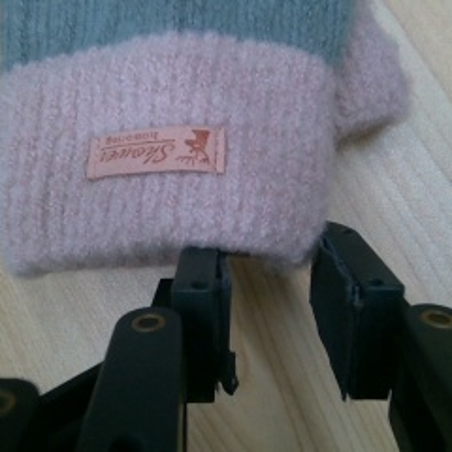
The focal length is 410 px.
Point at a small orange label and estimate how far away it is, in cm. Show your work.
Pixel: (157, 151)
Edges: (90, 154), (225, 148)
Apparent span = sqrt((225 - 90)^2 + (154 - 148)^2) = 135 px
Real span: about 3.5 cm
Distance from the camera = focal length * real span / apparent span = 410 * 3.5 / 135 = 10.6 cm
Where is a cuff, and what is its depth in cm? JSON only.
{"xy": [162, 189], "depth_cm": 10.3}
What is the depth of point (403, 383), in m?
0.070
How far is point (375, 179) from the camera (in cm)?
12.5
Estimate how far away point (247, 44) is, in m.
0.107
